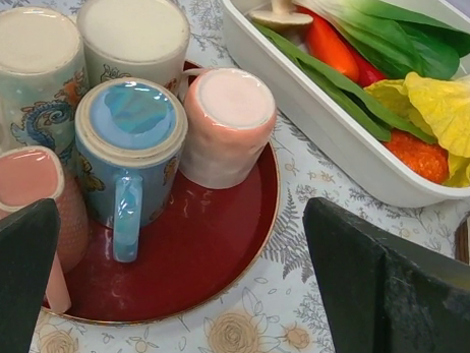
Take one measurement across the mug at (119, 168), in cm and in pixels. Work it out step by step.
Real span ≈ 13.1 cm
Edges: (105, 225), (143, 79)
Apparent span = sqrt((143 - 105)^2 + (225 - 79)^2) = 151 px
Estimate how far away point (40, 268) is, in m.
0.131
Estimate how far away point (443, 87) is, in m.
0.439
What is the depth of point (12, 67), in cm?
30.3
